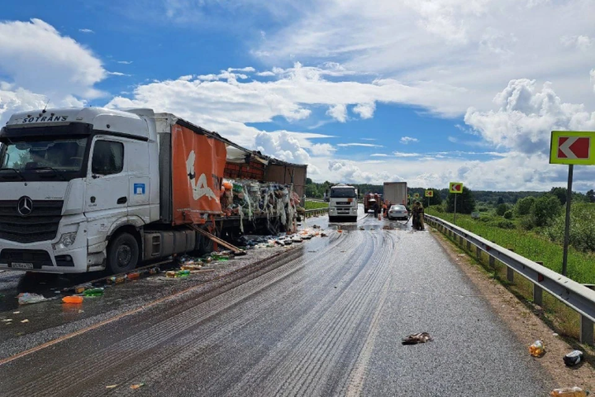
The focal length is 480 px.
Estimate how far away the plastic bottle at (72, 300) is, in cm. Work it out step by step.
Opposite edges: (61, 299), (83, 299)
Actual size ≈ 34.3 cm
Apparent size = 83 - 61 = 22 px
Depth = focal length · actual size / apparent size = 480 · 34.3 / 22 = 748.4 cm
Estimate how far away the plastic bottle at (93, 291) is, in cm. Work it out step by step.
Opposite edges: (83, 292), (103, 291)
Actual size ≈ 36.3 cm
Apparent size = √((103 - 83)² + (292 - 291)²) = 20 px
Depth = focal length · actual size / apparent size = 480 · 36.3 / 20 = 871.2 cm
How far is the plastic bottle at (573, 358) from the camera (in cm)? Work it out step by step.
Opposite edges: (563, 358), (583, 358)
Actual size ≈ 21.6 cm
Apparent size = 583 - 563 = 20 px
Depth = focal length · actual size / apparent size = 480 · 21.6 / 20 = 518.4 cm
